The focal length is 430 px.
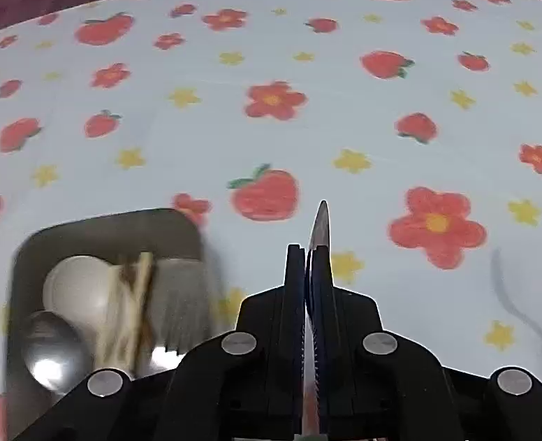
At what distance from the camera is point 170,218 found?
0.247 m

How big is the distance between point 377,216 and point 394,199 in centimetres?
2.0

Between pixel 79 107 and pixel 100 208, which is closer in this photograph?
pixel 100 208

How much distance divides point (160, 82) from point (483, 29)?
1.264 ft

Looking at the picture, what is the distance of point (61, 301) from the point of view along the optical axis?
0.229 meters

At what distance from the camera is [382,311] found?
257 millimetres

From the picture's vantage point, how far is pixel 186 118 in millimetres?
370

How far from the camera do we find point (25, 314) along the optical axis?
0.744 ft

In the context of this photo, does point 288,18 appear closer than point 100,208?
No

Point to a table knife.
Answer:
(320, 228)

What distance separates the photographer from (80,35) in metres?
0.480

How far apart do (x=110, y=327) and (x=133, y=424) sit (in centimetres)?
18.3

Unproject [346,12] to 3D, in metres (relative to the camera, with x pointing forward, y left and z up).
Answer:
(0.469, -0.090, 0.250)

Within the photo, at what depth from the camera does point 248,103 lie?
37.6 centimetres

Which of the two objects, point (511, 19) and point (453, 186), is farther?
point (511, 19)

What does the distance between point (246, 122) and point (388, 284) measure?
18.4 cm

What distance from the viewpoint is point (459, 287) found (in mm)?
260

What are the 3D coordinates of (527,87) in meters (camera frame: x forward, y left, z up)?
(0.372, -0.266, 0.131)
